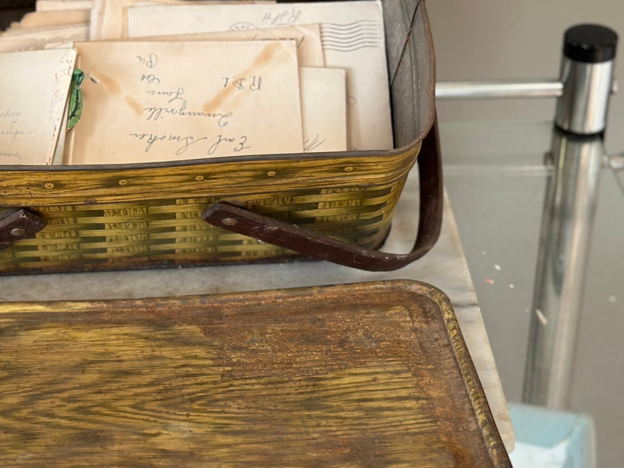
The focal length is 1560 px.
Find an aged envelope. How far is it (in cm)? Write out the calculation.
Position in the image: (337, 42)
Opposite edges: (131, 7), (388, 80)
Apparent span = sqrt((388 - 131)^2 + (80 - 7)^2) = 267 px
Actual span: about 15.6 cm
Distance from the camera = focal length * actual span / apparent span = 1560 * 15.6 / 267 = 91.1 cm
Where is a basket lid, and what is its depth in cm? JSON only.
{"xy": [171, 415], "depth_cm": 77.4}
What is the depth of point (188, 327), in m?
0.82
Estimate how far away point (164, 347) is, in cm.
81.4
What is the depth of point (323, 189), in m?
0.81
